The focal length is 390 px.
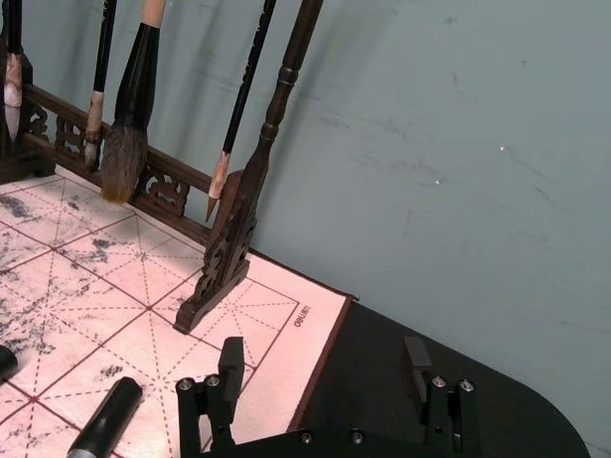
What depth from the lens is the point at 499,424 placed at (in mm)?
336

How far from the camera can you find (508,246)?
0.38 meters

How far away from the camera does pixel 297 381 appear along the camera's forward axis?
0.30 m

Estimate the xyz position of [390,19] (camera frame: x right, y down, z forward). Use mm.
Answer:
(76, -187, 343)

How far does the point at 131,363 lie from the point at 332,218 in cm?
23.5

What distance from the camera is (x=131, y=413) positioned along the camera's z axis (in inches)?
9.12

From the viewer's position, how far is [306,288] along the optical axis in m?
0.41

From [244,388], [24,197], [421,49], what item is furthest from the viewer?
[24,197]

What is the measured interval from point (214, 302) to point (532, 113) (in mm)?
321

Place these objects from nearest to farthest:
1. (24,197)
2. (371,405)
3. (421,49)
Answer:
(371,405) < (421,49) < (24,197)

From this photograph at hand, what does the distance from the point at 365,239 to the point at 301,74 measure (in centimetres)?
18.0

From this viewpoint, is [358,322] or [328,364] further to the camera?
[358,322]

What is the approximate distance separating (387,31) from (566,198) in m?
0.22

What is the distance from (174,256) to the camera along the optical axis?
0.38m

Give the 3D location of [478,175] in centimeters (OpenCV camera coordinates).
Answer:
(16.3, -5.1, 36.6)

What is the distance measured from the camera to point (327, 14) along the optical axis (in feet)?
1.17

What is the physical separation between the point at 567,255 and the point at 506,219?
0.07 m

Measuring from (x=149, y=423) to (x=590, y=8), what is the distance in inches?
17.36

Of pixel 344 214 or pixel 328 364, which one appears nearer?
pixel 328 364

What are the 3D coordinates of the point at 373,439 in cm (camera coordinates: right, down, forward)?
(1.9, 6.0, 11.0)

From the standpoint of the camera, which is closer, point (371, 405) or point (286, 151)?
point (371, 405)

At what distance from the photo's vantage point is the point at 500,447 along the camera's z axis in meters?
0.31

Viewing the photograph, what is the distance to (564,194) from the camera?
0.35m
